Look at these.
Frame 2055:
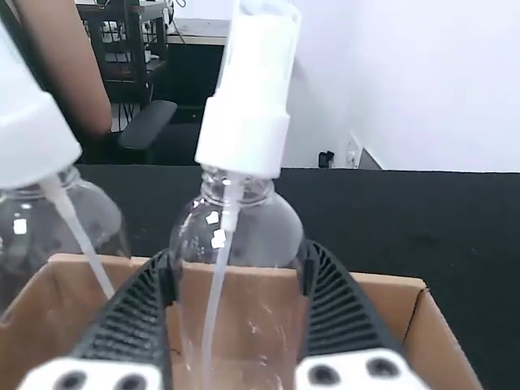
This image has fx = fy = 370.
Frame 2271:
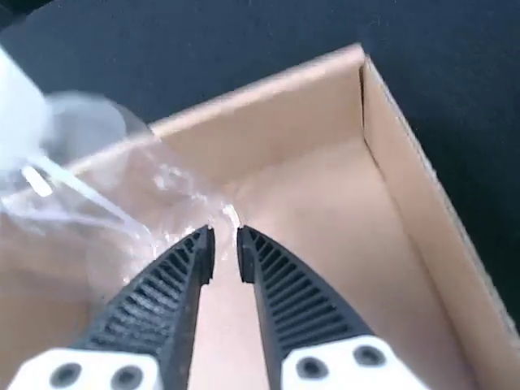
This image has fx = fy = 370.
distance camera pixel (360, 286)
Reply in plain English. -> Pixel (360, 286) appears at a camera distance of 149mm.
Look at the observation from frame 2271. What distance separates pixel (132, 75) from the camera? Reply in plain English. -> Measured from the camera, pixel (132, 75) is 224mm away.
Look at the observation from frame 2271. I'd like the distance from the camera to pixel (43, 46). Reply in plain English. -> From where the picture was taken, pixel (43, 46) is about 267mm away.
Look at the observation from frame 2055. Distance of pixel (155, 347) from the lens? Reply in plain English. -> Relative to the camera, pixel (155, 347) sits at a depth of 84mm.
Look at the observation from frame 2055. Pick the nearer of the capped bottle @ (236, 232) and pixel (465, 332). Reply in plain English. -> Comparing the capped bottle @ (236, 232) and pixel (465, 332), the smaller distance from the camera belongs to the capped bottle @ (236, 232).
